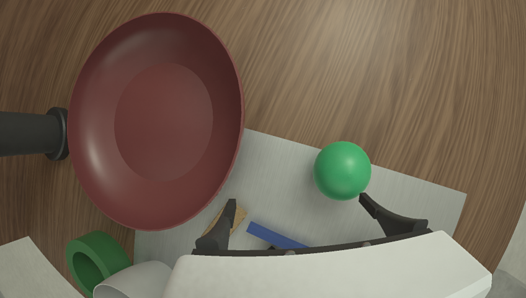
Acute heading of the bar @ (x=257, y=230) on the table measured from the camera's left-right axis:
25 deg
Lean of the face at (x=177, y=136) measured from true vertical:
90 deg
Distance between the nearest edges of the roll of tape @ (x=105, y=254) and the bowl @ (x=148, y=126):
8cm
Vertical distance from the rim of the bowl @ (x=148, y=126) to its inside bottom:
5cm
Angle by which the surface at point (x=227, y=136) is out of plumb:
56 deg
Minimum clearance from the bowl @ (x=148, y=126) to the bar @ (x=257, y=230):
5cm
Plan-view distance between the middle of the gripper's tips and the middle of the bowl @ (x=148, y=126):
17cm
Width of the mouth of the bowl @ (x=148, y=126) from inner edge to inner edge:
23cm
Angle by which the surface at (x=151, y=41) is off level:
40 deg
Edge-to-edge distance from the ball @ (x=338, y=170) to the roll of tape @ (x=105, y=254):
28cm
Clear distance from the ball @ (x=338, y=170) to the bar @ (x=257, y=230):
7cm
